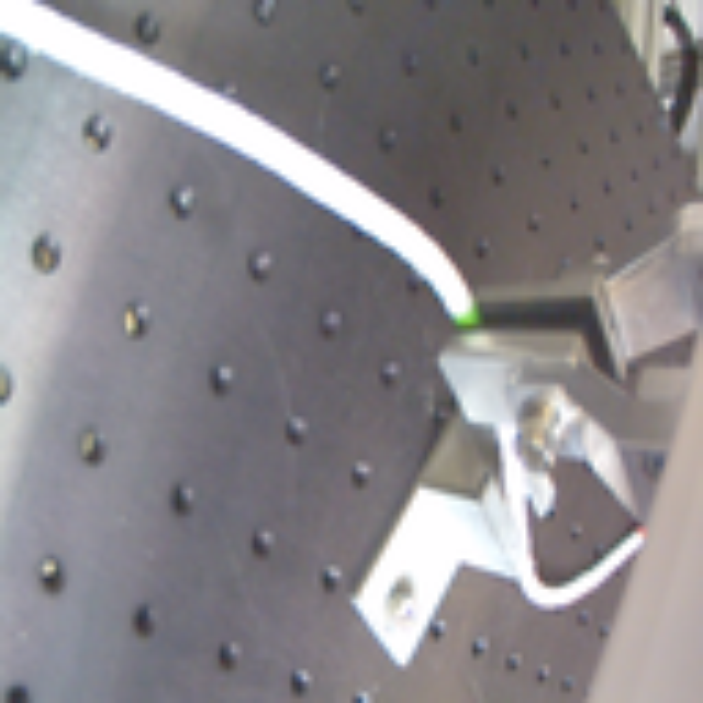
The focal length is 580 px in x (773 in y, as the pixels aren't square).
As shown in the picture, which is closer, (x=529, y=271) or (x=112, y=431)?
(x=112, y=431)

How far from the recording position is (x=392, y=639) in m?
0.179

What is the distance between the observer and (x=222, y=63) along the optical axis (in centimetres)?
14.8

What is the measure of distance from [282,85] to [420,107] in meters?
0.055

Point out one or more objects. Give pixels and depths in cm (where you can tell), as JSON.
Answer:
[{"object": "fixture", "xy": [453, 535], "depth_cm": 19.0}, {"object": "cable", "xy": [277, 151]}]

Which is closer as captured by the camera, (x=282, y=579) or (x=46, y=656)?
(x=46, y=656)

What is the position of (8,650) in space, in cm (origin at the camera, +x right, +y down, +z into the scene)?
(-7.9, 5.3, 11.3)

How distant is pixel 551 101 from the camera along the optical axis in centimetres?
24.7

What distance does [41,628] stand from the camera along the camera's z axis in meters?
0.118

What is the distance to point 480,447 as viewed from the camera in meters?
0.199

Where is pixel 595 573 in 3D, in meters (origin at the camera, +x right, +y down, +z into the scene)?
(0.121, 0.082, 0.256)

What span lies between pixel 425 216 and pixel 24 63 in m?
0.129

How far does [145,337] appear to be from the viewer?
13.6cm

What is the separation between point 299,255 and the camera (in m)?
0.163

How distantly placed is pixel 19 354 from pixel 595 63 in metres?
0.280

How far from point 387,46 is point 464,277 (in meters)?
0.067

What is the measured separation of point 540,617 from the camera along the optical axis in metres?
0.233

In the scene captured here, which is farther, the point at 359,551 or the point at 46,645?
the point at 359,551
